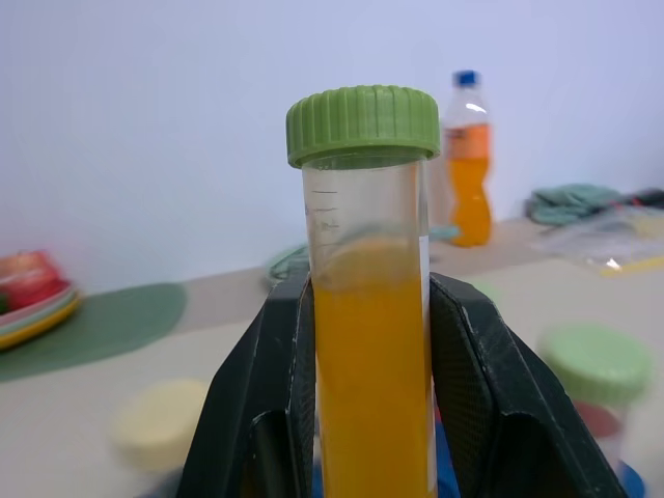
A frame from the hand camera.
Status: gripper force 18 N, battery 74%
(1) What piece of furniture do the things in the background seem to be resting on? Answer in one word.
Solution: Table
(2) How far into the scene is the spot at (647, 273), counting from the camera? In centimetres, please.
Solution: 44.5 cm.
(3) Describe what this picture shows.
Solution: A black gripper holds a clear tube of orange liquid with a green lid, with a bottle, cloths and other items blurred behind it.
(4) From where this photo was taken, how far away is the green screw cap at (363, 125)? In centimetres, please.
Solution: 7.8 cm.
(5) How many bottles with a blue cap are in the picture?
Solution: Just one
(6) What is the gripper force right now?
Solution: The gripper force is 18 N.
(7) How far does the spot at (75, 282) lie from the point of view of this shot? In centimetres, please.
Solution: 58.8 cm.
